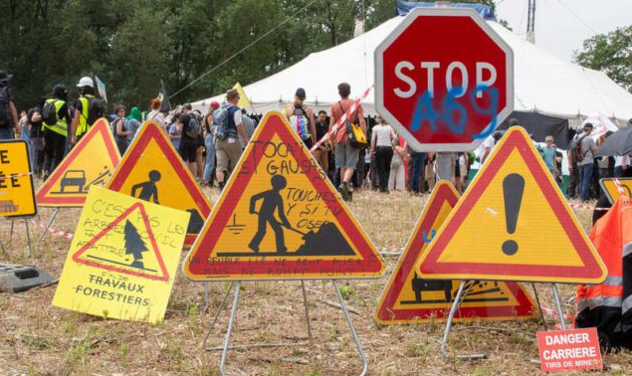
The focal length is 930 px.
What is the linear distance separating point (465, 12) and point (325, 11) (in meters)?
71.1

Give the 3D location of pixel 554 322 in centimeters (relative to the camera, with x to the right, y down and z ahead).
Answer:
(151, 85, 591)

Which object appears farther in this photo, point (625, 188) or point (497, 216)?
point (625, 188)

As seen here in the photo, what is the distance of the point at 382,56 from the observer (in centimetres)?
541

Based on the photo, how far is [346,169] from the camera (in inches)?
600

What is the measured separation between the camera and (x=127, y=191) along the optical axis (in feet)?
21.2

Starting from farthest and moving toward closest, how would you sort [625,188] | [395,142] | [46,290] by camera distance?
[395,142]
[625,188]
[46,290]

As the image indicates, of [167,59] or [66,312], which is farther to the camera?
[167,59]

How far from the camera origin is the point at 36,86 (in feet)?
181

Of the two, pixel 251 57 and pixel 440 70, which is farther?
pixel 251 57

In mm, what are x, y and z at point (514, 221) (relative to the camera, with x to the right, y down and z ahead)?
(1083, 183, 5123)

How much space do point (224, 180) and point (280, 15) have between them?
59.8 metres

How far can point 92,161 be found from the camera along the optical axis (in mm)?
8701

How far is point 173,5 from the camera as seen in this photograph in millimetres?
73934

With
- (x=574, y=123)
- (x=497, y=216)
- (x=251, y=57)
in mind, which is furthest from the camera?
(x=251, y=57)

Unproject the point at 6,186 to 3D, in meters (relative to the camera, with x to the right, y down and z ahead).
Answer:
(-2.72, -0.01, 8.13)

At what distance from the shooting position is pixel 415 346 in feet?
16.9

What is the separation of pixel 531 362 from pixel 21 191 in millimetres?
5027

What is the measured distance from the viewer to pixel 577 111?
87.9ft

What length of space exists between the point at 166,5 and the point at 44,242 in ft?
218

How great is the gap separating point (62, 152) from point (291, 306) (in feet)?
35.1

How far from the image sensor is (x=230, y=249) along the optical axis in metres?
4.75

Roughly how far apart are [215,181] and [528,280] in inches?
577
